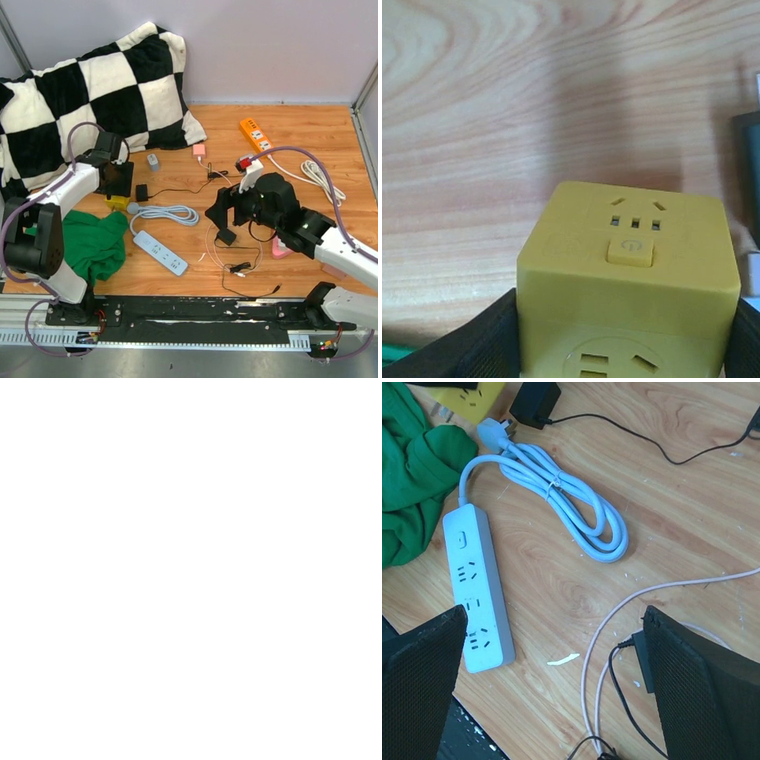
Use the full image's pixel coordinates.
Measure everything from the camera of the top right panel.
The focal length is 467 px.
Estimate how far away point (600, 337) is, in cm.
12.4
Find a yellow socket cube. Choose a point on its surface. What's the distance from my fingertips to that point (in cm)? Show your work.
Where the fingertips would meet: at (625, 294), depth ≈ 14.9 cm
Yellow socket cube: at (626, 253), depth ≈ 12.1 cm
Ahead = object depth - fingertip depth = 12.1 - 14.9 = -2.8 cm
Right of the fingertips ≈ 0.0 cm
Down from the fingertips ≈ -1.4 cm
Distance = sqrt(ahead^2 + right^2 + down^2) = sqrt((-2.8)^2 + 0.0^2 + (-1.4)^2) = 3.1 cm
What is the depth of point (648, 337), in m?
0.123
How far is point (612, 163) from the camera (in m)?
0.190
